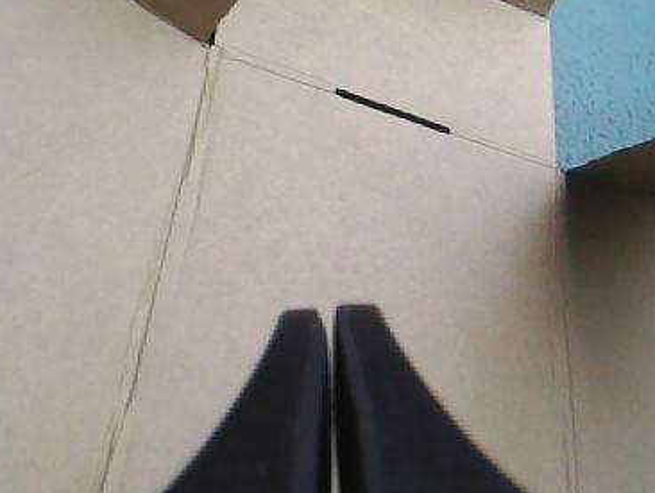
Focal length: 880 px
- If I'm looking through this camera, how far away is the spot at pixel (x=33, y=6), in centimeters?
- 37.5 centimeters from the camera.
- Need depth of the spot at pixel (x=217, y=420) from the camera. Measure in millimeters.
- That's 325 millimeters.
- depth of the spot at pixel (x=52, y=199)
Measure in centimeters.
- It's about 33.7 centimeters away.
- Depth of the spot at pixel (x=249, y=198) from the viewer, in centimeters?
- Estimated at 37.6 centimeters.
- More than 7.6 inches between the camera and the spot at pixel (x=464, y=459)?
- no
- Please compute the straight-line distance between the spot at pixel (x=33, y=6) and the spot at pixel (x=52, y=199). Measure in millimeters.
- I get 97 millimeters.
